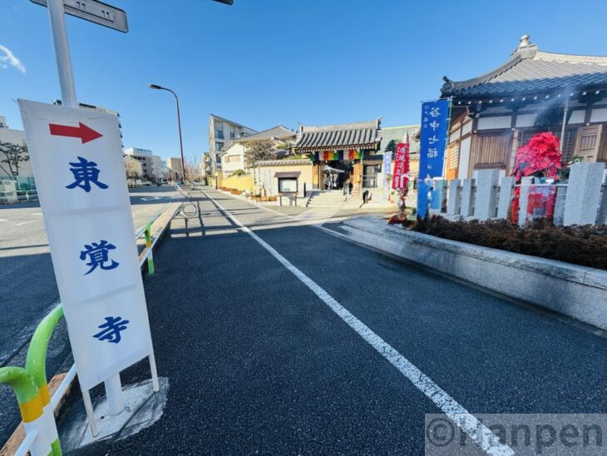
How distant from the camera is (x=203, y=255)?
6.37 metres

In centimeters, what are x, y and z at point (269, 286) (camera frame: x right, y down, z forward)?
(-59, 103, 438)

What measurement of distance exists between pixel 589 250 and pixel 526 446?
9.69ft

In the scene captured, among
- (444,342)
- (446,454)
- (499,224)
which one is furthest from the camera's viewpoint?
(499,224)

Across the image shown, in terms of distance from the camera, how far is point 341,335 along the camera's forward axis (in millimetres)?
2934

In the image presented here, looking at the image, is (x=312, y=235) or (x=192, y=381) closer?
(x=192, y=381)

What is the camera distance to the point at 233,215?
13.7m

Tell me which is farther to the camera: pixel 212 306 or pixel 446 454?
pixel 212 306

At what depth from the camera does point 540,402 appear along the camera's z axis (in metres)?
1.99

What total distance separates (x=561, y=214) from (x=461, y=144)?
30.2 ft

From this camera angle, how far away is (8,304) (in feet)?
12.5

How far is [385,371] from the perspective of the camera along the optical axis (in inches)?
92.5

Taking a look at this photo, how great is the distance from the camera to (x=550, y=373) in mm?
2279

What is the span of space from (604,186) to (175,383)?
23.5 ft

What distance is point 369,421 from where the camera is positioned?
186 centimetres

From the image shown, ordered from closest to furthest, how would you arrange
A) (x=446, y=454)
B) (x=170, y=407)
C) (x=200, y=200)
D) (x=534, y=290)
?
(x=446, y=454) → (x=170, y=407) → (x=534, y=290) → (x=200, y=200)

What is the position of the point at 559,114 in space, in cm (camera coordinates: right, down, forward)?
(1018, -452, 991)

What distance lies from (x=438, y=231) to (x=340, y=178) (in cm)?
1907

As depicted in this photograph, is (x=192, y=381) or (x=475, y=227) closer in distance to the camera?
(x=192, y=381)

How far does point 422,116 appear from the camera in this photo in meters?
6.52

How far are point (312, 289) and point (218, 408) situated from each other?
2429 millimetres

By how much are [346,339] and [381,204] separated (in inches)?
560

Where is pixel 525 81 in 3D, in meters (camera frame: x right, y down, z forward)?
(9.11, -6.00, 10.24)
